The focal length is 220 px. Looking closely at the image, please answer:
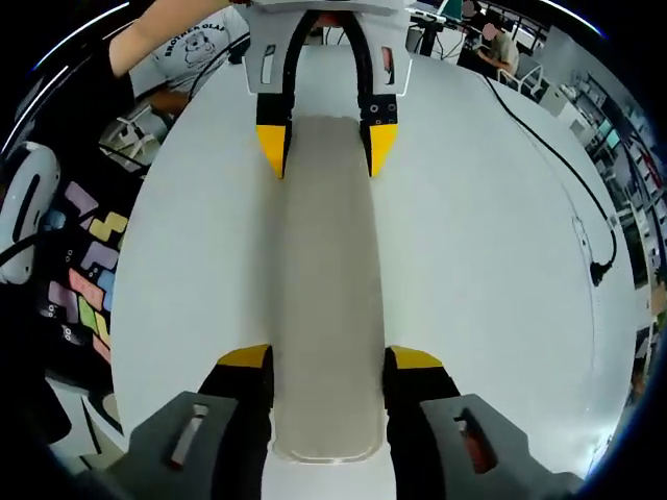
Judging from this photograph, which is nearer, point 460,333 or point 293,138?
point 460,333

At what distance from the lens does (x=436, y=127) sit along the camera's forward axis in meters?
0.205

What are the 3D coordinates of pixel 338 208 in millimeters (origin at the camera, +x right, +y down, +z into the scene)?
(4, -23, 122)

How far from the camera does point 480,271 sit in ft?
0.469

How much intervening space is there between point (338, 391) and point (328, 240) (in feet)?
0.250

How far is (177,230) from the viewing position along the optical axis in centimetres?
15.5

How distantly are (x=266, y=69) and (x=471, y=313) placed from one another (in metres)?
0.214

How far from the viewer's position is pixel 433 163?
0.182 meters

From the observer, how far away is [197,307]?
132 millimetres

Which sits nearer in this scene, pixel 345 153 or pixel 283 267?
pixel 283 267

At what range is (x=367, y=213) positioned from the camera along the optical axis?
122 mm

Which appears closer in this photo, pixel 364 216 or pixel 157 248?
pixel 364 216

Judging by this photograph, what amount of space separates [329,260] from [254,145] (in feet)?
0.495

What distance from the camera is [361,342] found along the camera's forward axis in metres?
0.096

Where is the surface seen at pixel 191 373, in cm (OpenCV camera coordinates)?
(-9.9, 8.8, 11.4)

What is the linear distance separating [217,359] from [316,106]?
0.262 metres

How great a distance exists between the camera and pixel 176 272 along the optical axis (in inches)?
5.56

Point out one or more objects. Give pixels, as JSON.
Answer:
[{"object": "colourful puzzle mat", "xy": [83, 260]}, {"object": "person", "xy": [177, 47]}]
